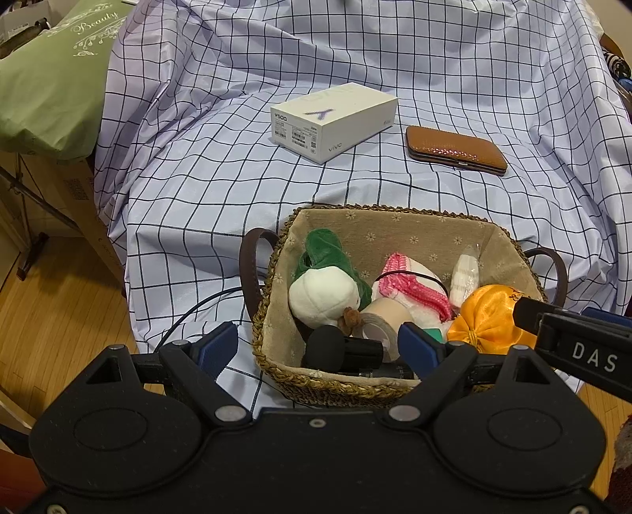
Q: Taking depth into account, what's the distance between point (469,31) and point (354,264), in millimeters?
A: ~538 mm
Q: how about point (304,40), is it farther than 240 mm from the camera
A: Yep
Q: In this picture, how far from the camera is point (354,264), in millimeters?
A: ~318 mm
Q: Give me the range from the camera to point (138,142). (Unit: millimeters)
A: ~354 mm
Q: If I'm looking through this camera, how far away is point (469,31), in millimeters?
A: ~400 mm
Q: closer to camera: point (244,322) or point (293,95)?
A: Point (244,322)
